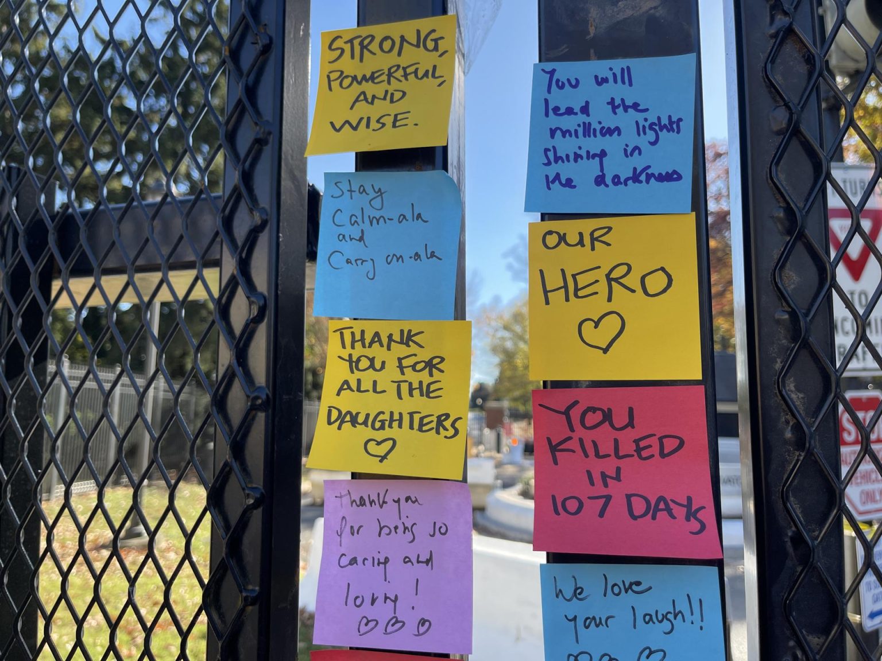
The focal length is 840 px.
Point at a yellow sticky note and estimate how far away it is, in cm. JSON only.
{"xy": [614, 300], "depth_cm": 36.8}
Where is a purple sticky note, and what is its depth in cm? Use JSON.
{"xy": [396, 566], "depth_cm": 38.9}
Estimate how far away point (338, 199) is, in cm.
41.1
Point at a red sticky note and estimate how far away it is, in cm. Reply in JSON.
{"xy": [625, 473], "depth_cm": 36.0}
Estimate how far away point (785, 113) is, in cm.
35.7
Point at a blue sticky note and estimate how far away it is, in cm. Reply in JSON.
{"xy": [611, 136], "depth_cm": 37.5}
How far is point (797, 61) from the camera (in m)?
0.359
